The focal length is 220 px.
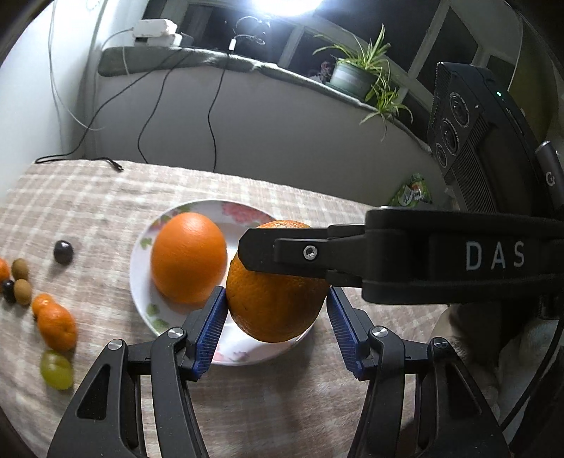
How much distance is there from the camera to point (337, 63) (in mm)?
515

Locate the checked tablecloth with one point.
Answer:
(88,197)

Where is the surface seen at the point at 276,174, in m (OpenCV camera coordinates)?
(-0.007, -0.191, 0.667)

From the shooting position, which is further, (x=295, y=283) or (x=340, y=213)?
(x=340, y=213)

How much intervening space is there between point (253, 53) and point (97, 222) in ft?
4.064

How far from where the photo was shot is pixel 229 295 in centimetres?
10.5

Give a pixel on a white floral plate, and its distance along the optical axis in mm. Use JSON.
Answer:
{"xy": [247, 211], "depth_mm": 249}

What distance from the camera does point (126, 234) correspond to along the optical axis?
19.9 cm

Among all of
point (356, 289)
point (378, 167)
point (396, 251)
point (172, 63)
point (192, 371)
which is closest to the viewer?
point (396, 251)

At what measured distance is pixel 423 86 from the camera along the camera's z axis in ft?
3.577

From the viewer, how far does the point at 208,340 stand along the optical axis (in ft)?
0.259

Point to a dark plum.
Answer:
[63,252]

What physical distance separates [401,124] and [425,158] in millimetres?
219

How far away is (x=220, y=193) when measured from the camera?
30.5 centimetres

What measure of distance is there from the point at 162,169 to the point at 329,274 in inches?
13.07

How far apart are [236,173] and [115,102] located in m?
0.430

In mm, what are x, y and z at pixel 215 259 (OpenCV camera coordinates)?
(-46, 18, 156)

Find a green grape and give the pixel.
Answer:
(56, 370)

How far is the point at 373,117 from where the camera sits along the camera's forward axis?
22.20 inches

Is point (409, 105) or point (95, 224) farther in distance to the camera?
point (409, 105)

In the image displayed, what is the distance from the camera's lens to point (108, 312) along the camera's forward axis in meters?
0.138
